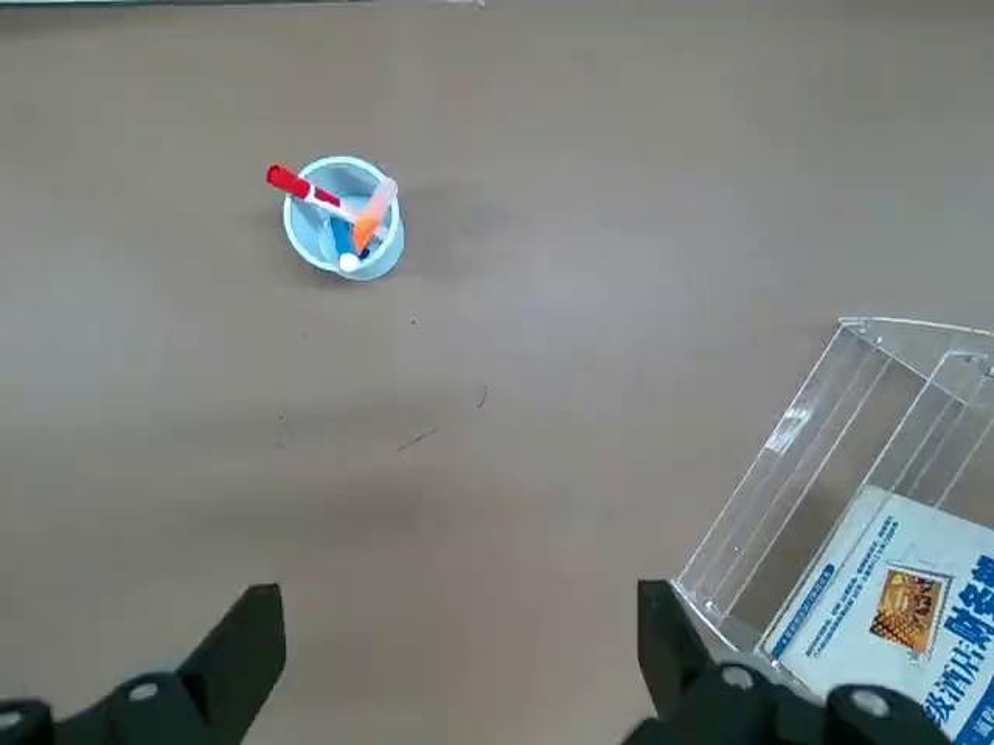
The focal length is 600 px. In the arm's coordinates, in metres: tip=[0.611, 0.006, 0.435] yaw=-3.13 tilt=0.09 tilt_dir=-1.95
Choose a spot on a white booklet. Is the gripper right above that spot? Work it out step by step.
White booklet: at (892, 612)
Where the gripper would land: (477, 416)
Offset right in the image ≈ 0.306 m
Offset up in the image ≈ -0.134 m
Image right, in the arm's axes = (cos(yaw), sin(yaw)) = (cos(-3.13), sin(-3.13)) = (-1.000, -0.012)
Image up, in the arm's axes = (-sin(yaw), cos(yaw)) = (0.012, -1.000)
Move = offset right × image right + offset up × image up = 0.306 × (-1.000, -0.012) + (-0.134) × (0.012, -1.000) = (-0.308, 0.130) m
Target = tip + move = (0.611, 0.006) + (-0.308, 0.130) = (0.303, 0.136) m
Length of the move = √((-0.308)² + 0.130²) = 0.334 m
Lined up (within 0.02 m)? 0.334 ≥ 0.02, so no
